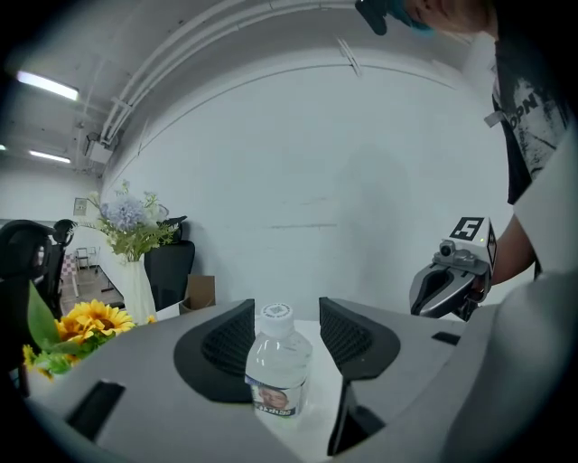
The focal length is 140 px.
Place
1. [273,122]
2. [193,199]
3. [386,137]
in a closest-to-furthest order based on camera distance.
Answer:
[386,137] < [273,122] < [193,199]

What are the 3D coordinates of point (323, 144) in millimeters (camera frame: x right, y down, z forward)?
(166, -418, 568)

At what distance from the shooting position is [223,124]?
0.720 metres

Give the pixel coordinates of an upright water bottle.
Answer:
(278, 362)

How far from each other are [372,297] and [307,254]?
0.357 metres

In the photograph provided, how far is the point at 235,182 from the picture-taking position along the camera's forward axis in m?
0.679

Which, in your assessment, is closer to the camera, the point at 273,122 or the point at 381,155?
the point at 381,155

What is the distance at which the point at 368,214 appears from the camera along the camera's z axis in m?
0.523

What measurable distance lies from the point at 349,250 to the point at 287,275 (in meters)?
0.290

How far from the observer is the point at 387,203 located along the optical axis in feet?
1.654

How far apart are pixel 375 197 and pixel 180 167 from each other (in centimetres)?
128.6

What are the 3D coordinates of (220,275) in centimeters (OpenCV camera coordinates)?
(-38.0, 23.9, 70.1)

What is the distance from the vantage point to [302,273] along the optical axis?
0.589 m

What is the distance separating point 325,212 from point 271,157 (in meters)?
0.385

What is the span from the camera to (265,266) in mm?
631

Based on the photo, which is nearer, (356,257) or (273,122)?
(356,257)

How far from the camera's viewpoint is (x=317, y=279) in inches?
22.53

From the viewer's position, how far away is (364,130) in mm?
521
